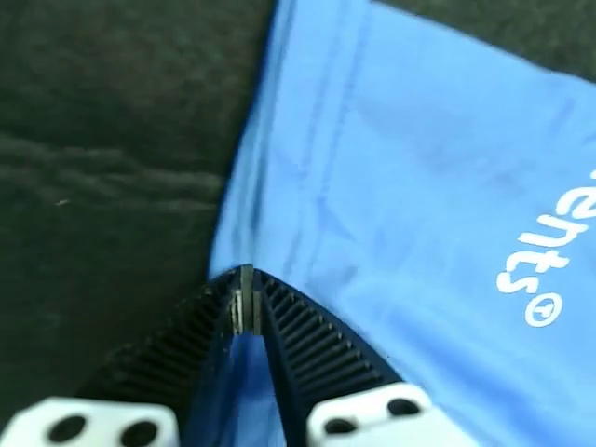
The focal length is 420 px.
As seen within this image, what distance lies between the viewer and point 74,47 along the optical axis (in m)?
0.106

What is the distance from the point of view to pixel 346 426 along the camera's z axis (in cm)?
7.6

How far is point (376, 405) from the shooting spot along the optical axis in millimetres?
78

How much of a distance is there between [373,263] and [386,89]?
0.181 feet

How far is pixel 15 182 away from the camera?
120mm

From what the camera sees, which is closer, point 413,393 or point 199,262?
point 413,393

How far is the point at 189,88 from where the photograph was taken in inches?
4.46

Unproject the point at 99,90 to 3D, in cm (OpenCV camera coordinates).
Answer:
(-4.9, -3.3, 11.1)

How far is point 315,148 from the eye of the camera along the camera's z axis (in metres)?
0.126

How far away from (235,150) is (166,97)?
24mm

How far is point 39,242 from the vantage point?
128mm

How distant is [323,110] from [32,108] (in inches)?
3.08

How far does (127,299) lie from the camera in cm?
14.0

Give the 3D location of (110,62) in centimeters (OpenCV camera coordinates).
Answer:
(-4.5, -3.9, 10.8)

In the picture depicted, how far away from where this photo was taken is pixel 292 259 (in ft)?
0.437

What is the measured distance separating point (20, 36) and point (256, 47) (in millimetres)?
58

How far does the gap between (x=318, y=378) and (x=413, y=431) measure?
0.022 m

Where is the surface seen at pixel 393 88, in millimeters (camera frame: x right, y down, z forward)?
(31, -37, 123)

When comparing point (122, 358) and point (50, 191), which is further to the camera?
point (50, 191)

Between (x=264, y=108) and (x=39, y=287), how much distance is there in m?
0.091

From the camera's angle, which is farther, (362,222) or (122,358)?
(362,222)
